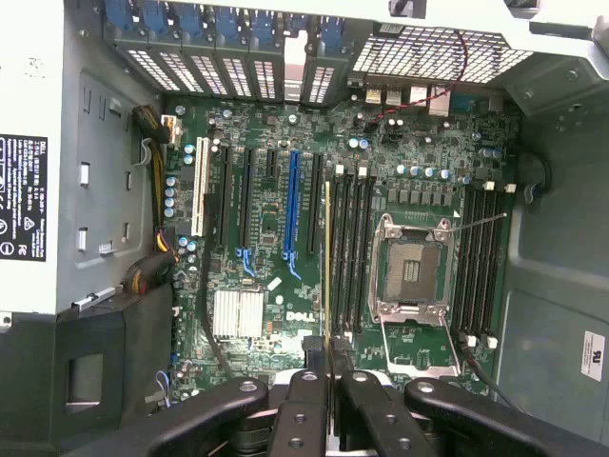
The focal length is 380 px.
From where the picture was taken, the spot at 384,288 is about 35 cm away.
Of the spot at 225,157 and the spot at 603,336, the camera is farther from the spot at 225,157.
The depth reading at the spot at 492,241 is 35 cm.
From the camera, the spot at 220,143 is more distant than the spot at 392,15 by 14 cm.
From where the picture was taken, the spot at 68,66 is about 19 cm away.
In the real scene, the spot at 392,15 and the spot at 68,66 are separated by 17 cm, point to point.
